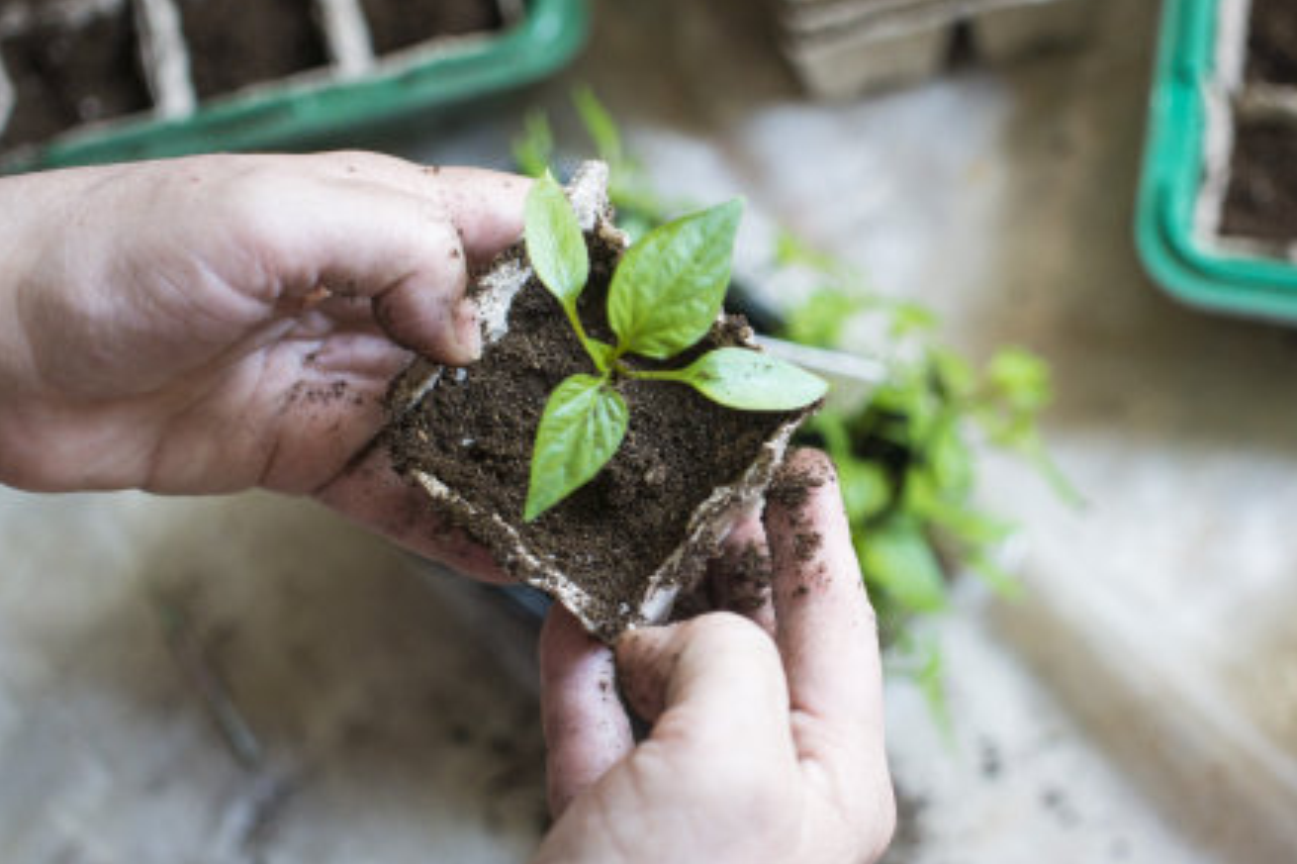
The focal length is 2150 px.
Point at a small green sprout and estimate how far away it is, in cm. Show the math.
Position in the image: (642, 336)
Edge pixels: (529, 521), (698, 212)
Apparent span = sqrt((698 - 529)^2 + (521 - 212)^2) = 352 px
Physical span: about 6.0 cm
Distance from the camera = focal length * physical span / apparent span = 2150 * 6.0 / 352 = 36.6 cm
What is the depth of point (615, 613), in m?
0.389
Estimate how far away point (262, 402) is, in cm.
43.2
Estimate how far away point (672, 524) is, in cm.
39.3
